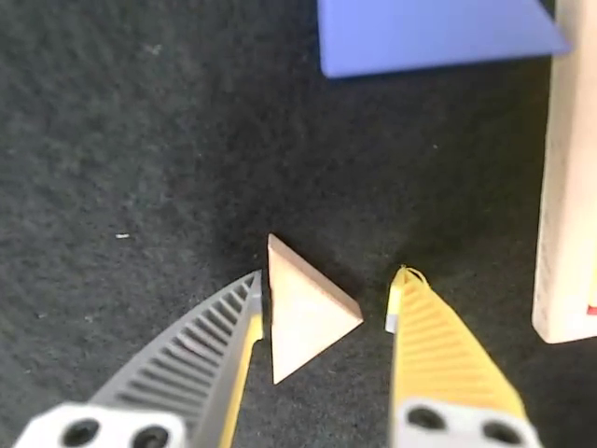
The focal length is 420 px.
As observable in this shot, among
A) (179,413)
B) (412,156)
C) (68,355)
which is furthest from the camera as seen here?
(68,355)

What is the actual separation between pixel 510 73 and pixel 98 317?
11.9 centimetres

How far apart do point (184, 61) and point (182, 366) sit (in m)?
0.062

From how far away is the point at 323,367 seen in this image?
0.134 metres

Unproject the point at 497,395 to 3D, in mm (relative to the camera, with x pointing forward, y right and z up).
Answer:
(80, 39, -33)

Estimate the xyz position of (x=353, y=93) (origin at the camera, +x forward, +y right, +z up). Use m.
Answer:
(0.091, 0.014, 0.027)

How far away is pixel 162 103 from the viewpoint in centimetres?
8.9

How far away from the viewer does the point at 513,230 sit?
111mm

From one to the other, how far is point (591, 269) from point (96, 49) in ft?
0.417

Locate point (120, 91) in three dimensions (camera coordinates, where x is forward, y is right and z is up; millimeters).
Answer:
(88, -35, 26)

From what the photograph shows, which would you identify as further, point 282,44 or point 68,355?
point 68,355

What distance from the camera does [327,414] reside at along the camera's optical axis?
0.480 ft

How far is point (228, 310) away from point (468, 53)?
76mm

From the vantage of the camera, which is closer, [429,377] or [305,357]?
[429,377]

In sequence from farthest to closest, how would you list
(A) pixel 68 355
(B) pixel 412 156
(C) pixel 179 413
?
1. (A) pixel 68 355
2. (B) pixel 412 156
3. (C) pixel 179 413

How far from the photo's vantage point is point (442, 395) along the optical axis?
8.0 cm

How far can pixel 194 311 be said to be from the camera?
0.102 metres

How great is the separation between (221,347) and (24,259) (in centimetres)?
5.7

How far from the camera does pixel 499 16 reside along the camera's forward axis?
0.258 feet

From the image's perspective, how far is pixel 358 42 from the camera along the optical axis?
0.261 ft

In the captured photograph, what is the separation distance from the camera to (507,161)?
0.330 feet

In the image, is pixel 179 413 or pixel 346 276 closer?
pixel 179 413

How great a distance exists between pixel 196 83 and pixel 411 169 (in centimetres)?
5.2
